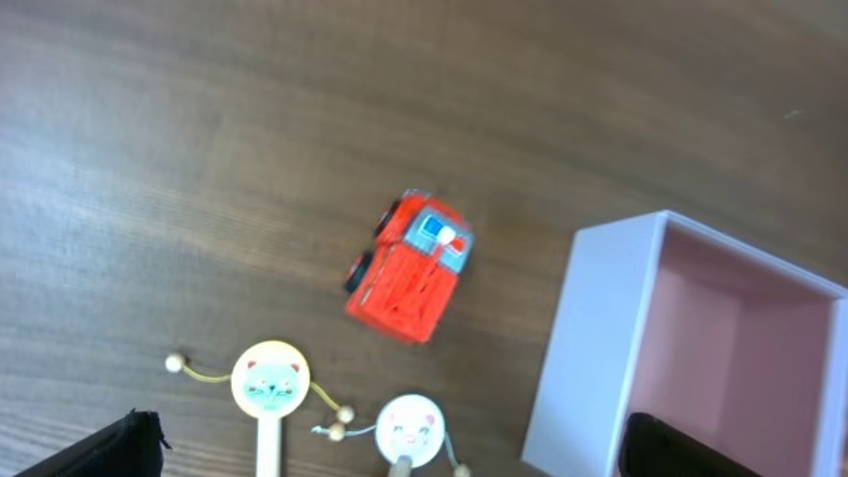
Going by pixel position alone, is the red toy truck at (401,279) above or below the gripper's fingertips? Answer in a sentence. In the shot, the red toy truck at (401,279) is above the gripper's fingertips.
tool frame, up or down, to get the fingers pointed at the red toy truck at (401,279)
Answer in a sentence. Shift down.
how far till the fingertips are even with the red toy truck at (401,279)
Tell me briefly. Still 18.1 cm.
